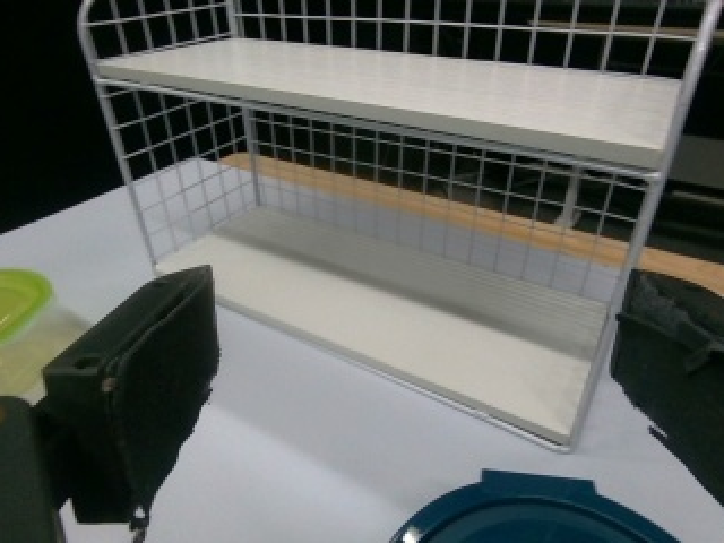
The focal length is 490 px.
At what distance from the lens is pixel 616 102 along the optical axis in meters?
0.271

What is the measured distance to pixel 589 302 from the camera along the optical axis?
417 millimetres

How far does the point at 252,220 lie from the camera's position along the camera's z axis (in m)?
0.550

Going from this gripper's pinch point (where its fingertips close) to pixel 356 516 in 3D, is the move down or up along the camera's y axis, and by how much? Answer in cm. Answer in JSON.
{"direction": "down", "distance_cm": 13.1}

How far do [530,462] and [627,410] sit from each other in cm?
8.8

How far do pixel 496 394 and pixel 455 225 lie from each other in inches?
10.48

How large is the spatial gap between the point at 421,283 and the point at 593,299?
0.485 ft

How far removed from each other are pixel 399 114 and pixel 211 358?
0.202 metres

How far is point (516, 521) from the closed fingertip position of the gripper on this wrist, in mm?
149

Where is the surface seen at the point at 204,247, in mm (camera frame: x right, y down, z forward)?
(-160, -24, 503)

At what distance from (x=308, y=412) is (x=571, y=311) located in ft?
0.754

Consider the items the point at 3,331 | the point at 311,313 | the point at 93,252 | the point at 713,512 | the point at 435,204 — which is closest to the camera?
the point at 713,512

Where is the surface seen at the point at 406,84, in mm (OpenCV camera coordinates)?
(28, -117, 308)

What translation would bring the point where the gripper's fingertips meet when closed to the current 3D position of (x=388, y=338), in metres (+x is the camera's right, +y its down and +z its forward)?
(0.011, 0.044, 0.272)

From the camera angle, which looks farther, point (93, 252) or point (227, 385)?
point (93, 252)

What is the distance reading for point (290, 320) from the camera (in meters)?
0.405

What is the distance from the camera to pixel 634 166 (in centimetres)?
21.3

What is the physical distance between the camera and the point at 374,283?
1.454 feet

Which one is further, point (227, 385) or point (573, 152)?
point (227, 385)

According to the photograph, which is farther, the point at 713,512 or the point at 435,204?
the point at 435,204

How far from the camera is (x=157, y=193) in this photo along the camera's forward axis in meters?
0.652

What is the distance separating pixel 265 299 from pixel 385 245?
138 mm

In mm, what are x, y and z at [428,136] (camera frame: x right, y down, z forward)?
(35, -71, 260)

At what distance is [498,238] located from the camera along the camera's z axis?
0.519m

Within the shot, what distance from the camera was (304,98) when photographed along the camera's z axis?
0.287m

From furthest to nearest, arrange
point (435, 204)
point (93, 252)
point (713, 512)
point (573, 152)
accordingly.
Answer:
point (435, 204), point (93, 252), point (713, 512), point (573, 152)

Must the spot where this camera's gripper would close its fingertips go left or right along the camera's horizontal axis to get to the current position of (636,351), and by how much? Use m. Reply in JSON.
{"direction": "right", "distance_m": 0.040}
